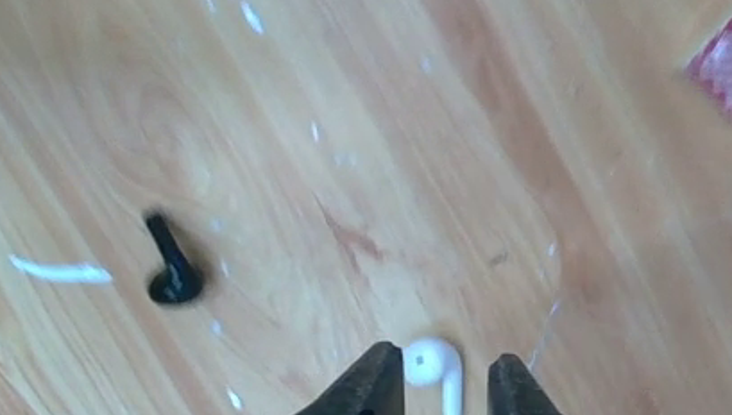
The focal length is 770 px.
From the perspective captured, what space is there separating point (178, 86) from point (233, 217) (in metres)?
0.044

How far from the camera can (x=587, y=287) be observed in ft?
0.781

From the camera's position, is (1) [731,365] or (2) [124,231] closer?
(1) [731,365]

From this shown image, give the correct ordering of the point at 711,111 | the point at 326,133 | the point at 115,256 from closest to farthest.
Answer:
the point at 711,111 → the point at 326,133 → the point at 115,256

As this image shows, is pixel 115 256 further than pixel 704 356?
Yes

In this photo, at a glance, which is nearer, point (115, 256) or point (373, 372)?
point (373, 372)

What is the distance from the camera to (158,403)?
27.3cm

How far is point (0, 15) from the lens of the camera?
259 mm

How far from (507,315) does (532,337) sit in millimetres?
11

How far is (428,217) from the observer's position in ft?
0.801

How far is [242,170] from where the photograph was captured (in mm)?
253

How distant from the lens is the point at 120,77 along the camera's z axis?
256 millimetres

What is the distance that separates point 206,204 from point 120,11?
0.208 feet

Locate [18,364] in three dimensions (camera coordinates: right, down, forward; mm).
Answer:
(-119, 55, 280)

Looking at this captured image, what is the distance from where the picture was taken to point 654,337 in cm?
23.6

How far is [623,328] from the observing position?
0.781 feet

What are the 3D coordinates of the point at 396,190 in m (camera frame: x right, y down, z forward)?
(0.010, -0.005, 0.245)

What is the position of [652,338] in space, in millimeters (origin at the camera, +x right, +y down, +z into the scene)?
(93, 42, 237)

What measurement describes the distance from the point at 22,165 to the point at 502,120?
6.12 inches

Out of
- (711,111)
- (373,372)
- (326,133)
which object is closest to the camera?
(373,372)

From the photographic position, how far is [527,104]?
0.763ft

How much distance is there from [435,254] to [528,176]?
39mm

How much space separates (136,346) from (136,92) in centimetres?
8.5
